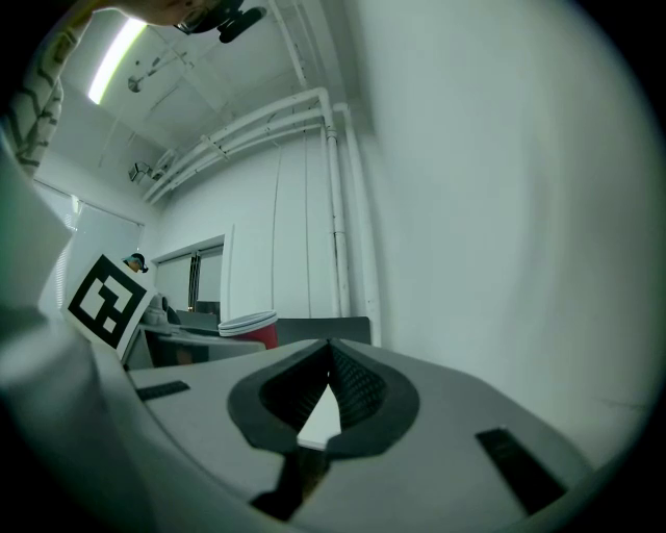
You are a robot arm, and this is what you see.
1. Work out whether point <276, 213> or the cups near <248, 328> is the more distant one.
point <276, 213>
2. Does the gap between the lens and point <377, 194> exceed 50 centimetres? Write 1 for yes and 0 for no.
1
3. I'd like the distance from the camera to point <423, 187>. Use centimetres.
about 59.3 centimetres
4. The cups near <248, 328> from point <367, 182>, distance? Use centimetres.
about 124.6 centimetres
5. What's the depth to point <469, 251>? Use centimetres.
about 35.5 centimetres
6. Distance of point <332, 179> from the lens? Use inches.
about 43.7 inches
